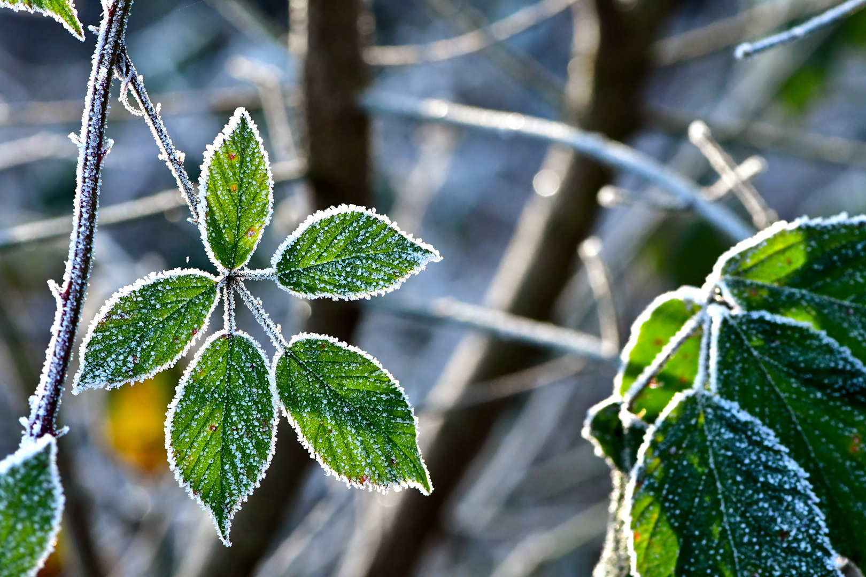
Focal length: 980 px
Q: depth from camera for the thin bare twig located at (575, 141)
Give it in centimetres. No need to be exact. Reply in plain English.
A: Somewhere near 38 centimetres.
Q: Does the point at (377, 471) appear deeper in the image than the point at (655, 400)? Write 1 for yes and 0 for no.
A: 0
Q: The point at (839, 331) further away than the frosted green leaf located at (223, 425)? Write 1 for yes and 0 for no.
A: 1
